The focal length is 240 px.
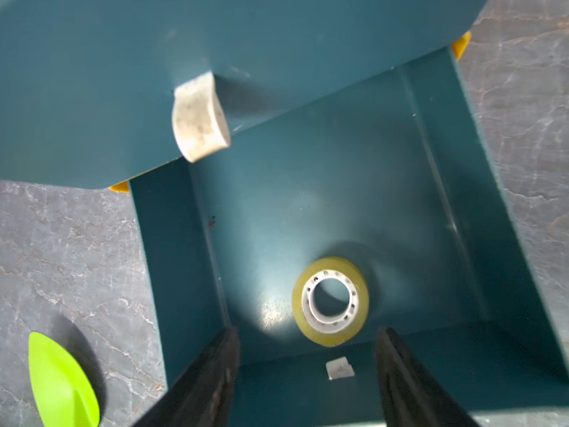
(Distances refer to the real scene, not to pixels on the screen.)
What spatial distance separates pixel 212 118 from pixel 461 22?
0.09 metres

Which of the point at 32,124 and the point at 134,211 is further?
the point at 134,211

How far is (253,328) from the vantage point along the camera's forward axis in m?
0.19

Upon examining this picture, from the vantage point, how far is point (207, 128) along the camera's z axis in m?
0.07

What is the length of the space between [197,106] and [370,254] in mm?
135

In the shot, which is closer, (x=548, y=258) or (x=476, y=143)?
(x=476, y=143)

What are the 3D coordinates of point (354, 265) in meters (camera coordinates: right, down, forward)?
(0.049, 0.033, 0.163)

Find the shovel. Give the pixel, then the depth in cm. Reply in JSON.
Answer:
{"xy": [60, 381], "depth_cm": 24.6}

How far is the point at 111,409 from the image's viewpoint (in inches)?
9.14

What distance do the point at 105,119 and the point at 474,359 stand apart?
182 mm

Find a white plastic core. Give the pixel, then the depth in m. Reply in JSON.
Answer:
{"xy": [330, 321], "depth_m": 0.160}

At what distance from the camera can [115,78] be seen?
69 millimetres

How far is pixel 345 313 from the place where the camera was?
15.7 centimetres

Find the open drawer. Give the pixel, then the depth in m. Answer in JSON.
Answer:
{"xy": [441, 221], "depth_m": 0.147}

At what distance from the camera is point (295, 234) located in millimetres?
179

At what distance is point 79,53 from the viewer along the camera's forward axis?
60 mm

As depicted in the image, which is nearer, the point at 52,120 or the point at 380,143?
the point at 52,120

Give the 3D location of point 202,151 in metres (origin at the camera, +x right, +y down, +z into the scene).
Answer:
(-0.024, -0.017, 0.072)

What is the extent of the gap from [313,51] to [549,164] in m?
0.16

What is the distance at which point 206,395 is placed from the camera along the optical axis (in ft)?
0.23
